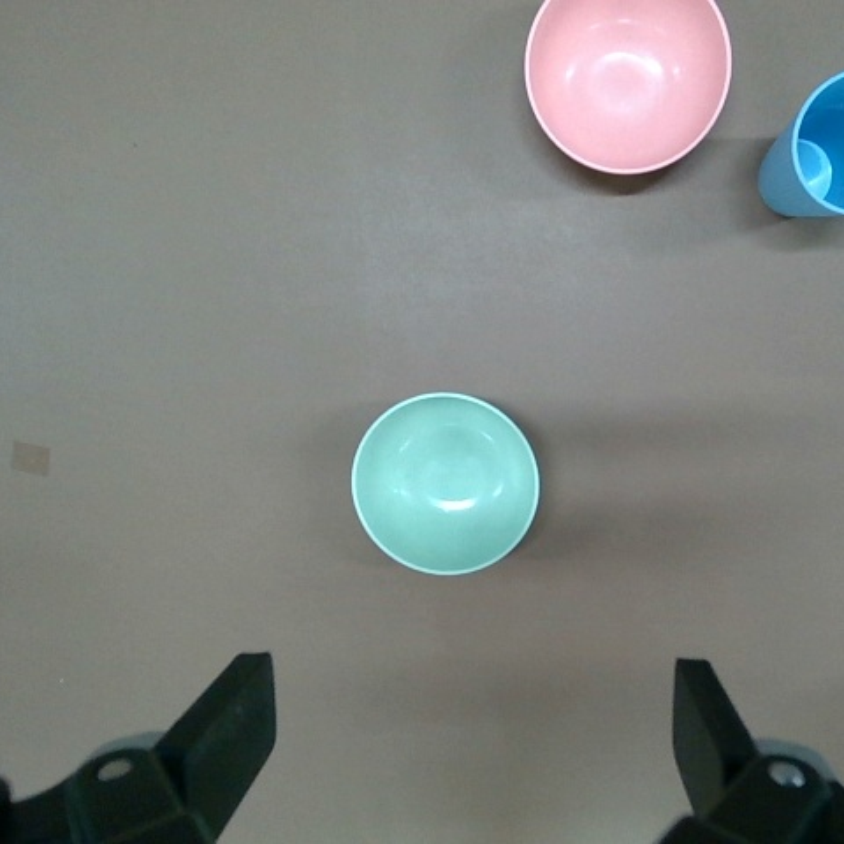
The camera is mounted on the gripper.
<question>Tell me how much farther the gripper must advance to line up with the green bowl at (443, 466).
A) 106.1 cm
B) 37.6 cm
C) 63.2 cm</question>
<answer>B) 37.6 cm</answer>
<question>Tell me if the tool tip is pointed at the green bowl with no more than 3 cm of miss.
A) No
B) Yes</question>
<answer>A) No</answer>
